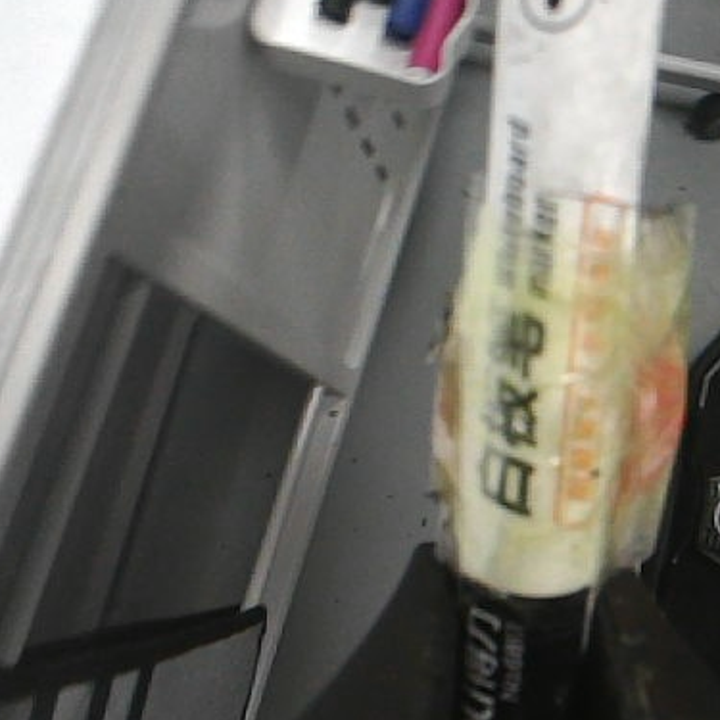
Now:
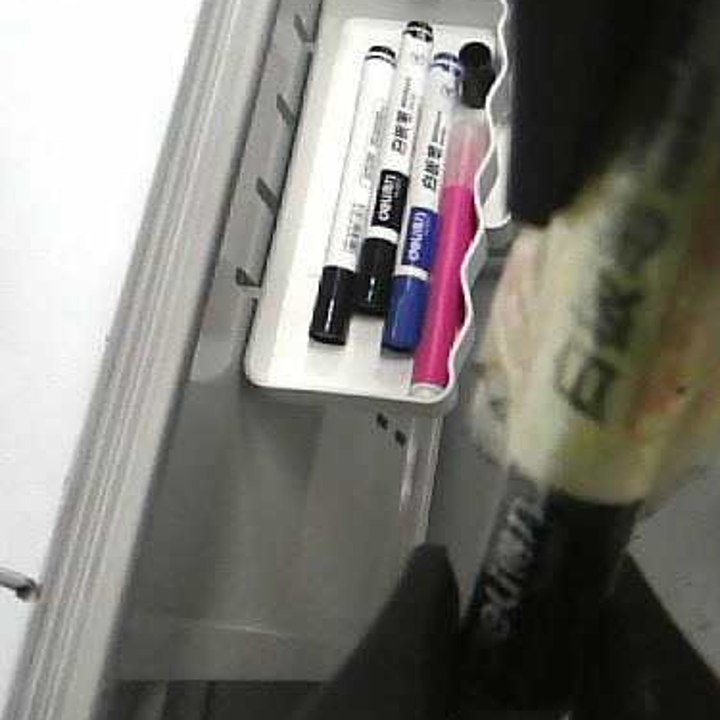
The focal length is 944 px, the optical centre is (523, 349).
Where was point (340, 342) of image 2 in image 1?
[345, 21]
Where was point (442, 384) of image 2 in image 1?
[434, 69]
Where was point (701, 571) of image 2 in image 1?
hidden
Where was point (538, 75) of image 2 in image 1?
moved
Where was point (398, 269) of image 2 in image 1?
out of view
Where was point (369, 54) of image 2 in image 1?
out of view
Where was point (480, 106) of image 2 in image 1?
out of view
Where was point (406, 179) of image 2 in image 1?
out of view
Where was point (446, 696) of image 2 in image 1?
on the gripper
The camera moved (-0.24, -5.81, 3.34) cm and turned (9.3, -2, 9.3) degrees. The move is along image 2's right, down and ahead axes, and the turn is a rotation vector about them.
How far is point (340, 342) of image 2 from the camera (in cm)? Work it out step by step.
In image 1: (345, 21)
Lens distortion: small
Without the rotation = (345, 21) rotated by (-9.3, 2, -9.3) degrees = (349, 214)
Parallax in y = 214 - 342 = -128 px
Pixels from centre = 214 - 349 = -135 px
Depth = (focal length * move down - pixels from centre * move ahead) / parallax = (944 * (-5.81) - (-135) * 3.34) / (-128) = (-5484.64 - (-450.9)) / (-128) = -5033.74 / (-128) = 39.3 cm
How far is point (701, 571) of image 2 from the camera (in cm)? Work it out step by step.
In image 1: hidden, so can't triangulate
Estimated depth: about 101.1 cm
